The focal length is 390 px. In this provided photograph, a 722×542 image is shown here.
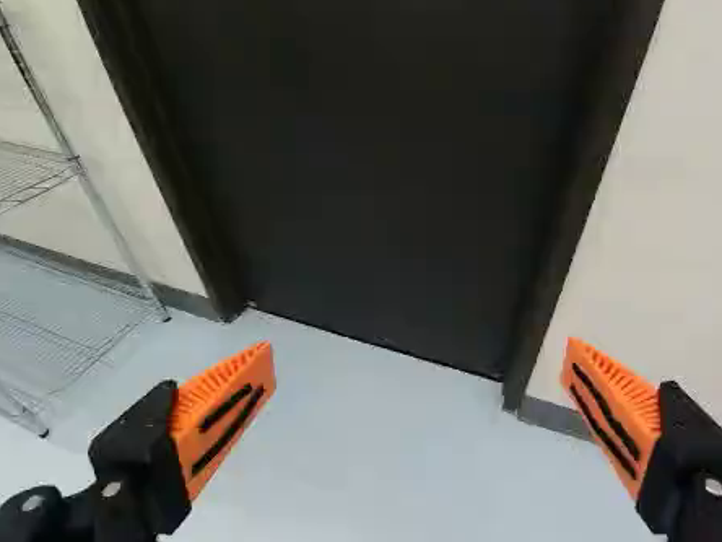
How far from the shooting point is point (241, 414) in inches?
6.72

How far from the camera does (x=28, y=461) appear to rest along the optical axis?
102.0 centimetres

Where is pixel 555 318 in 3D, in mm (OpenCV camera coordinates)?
(401, 98, 765)

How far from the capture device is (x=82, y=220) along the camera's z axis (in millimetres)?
1285

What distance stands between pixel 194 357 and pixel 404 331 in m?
0.628

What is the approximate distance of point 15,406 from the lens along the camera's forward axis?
0.995 metres

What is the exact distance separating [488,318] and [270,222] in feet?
1.948

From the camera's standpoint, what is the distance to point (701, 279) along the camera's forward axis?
0.576 m

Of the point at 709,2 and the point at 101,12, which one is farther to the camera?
the point at 101,12

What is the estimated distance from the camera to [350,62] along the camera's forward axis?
665 millimetres

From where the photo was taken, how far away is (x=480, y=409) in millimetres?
999

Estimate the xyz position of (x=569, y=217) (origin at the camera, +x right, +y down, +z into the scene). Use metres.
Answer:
(0.344, -0.090, 0.603)

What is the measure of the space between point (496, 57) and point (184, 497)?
64.2 cm

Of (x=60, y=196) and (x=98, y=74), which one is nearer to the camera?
(x=98, y=74)

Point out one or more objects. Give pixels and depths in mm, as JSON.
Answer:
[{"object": "closed dark door", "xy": [353, 100], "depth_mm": 705}]

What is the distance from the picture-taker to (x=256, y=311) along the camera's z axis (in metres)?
1.339

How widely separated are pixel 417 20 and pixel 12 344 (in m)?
1.477

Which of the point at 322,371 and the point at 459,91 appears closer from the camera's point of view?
the point at 459,91
